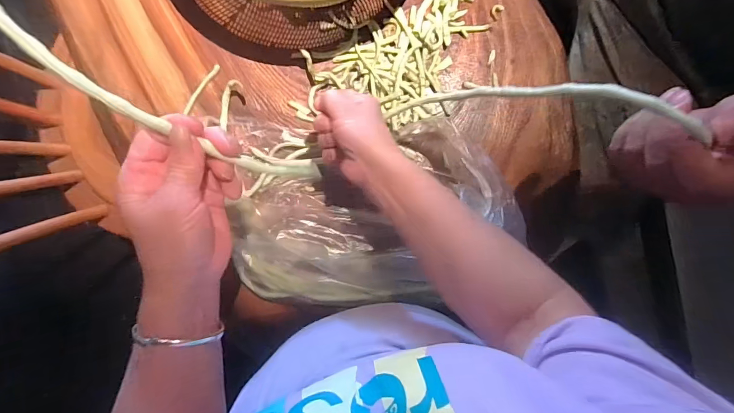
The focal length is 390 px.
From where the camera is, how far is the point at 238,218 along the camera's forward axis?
46.6cm

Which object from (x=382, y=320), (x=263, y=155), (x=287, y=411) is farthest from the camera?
(x=263, y=155)

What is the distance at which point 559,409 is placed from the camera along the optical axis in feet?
0.657

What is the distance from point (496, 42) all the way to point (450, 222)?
31.4 centimetres

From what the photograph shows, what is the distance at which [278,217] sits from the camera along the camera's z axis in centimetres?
50.0

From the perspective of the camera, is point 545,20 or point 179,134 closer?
point 179,134

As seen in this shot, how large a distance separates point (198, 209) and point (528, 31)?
0.474 m

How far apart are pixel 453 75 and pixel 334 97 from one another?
0.214 metres

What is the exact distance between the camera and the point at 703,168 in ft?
0.896

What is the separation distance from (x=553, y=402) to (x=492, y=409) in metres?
0.031

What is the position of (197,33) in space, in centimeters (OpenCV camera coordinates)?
(-21.3, -21.7, 49.6)

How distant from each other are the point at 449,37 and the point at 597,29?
296mm

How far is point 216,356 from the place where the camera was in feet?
0.969

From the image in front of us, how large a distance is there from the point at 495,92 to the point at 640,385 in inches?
9.38

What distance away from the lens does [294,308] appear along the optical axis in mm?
505

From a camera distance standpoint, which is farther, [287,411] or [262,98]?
[262,98]

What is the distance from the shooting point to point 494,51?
1.693ft

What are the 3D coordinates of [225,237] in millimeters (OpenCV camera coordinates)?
(-102, 22, 284)

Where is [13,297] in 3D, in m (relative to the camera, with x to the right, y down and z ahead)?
(-1.266, 0.325, 1.413)

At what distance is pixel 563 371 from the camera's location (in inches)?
9.23

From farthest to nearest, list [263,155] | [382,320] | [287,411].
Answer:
[263,155], [382,320], [287,411]

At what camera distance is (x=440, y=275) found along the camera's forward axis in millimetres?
338
